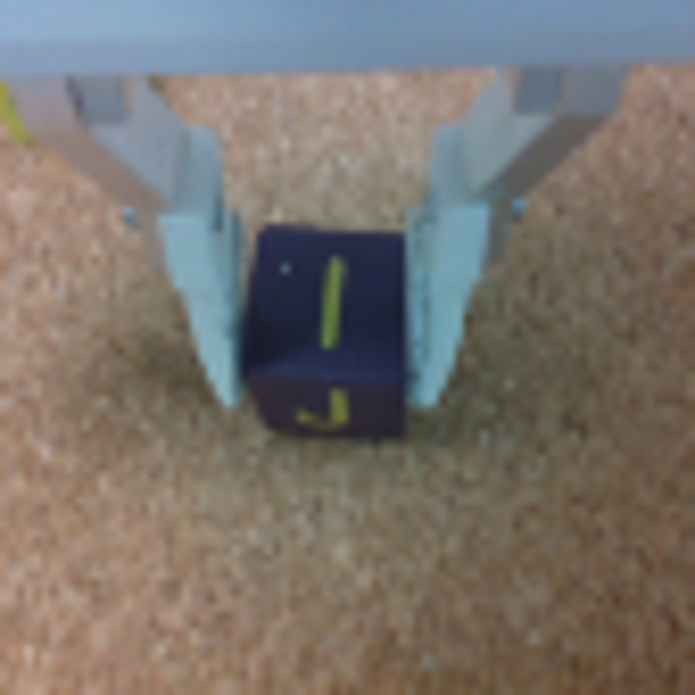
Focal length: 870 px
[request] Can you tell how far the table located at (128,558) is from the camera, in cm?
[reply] Close to 19.9 centimeters.
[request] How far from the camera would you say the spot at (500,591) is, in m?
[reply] Roughly 0.192 meters from the viewpoint.
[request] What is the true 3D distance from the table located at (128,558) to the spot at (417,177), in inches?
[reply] Looks like 4.9 inches.
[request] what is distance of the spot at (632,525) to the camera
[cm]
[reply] The spot at (632,525) sits about 19.7 centimeters away.
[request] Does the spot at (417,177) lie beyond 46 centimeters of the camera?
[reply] No
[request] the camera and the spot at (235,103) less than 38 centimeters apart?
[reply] Yes
